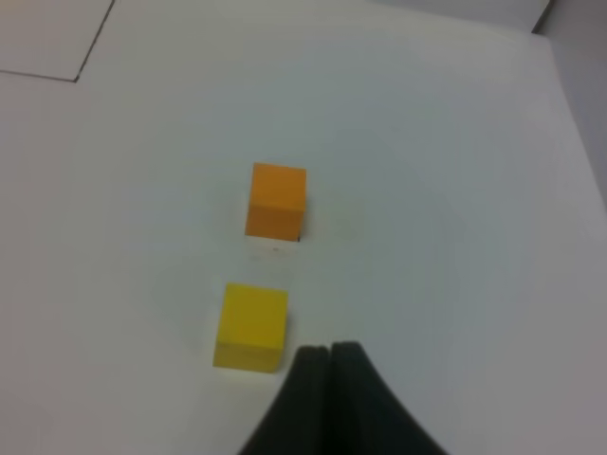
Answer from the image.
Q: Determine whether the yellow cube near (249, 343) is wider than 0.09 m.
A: No.
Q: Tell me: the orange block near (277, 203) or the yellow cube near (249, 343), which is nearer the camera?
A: Looking at the orange block near (277, 203) and the yellow cube near (249, 343), what sits nearer the lens is the yellow cube.
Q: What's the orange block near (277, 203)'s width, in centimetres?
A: The orange block near (277, 203) is approximately 4.1 cm in width.
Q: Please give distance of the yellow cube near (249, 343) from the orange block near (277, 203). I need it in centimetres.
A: As the crow flies, the yellow cube near (249, 343) to the orange block near (277, 203) is 11.0 cm.
